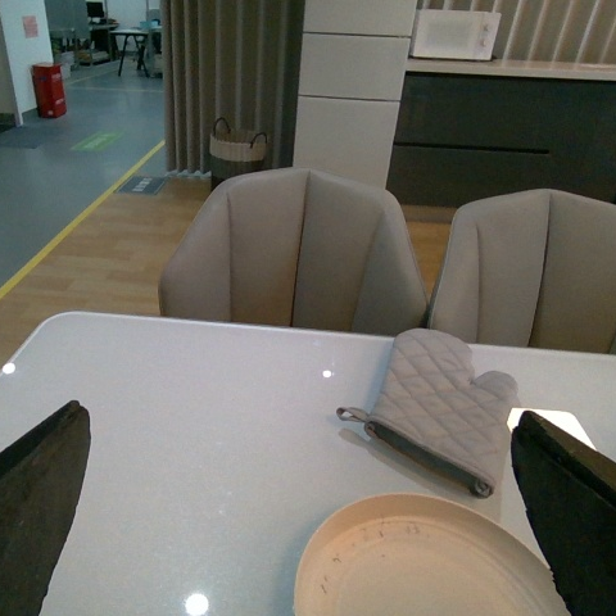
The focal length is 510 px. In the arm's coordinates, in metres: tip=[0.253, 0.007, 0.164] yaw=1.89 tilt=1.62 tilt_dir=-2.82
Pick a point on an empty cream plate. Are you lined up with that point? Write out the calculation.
Empty cream plate: pixel (419, 565)
Where the gripper would land if lowered straight down: below the image
Error right in the image: about 0.145 m
Error up in the image: about 0.207 m
Image right, in the arm's axes = (cos(yaw), sin(yaw)) = (cos(1.89), sin(1.89)) = (-0.314, 0.949)
Image up, in the arm's axes = (-sin(yaw), cos(yaw)) = (-0.949, -0.314)
Move = error right * image right + error up * image up = 0.145 * (-0.314, 0.949) + 0.207 * (-0.949, -0.314) = (-0.242, 0.073) m
Goal = tip + move = (0.253, 0.007) + (-0.242, 0.073) = (0.011, 0.080) m
Distance to move = sqrt((-0.242)^2 + 0.073^2) = 0.253 m
Lined up (within 0.02 m)? 0.253 >= 0.02, so no
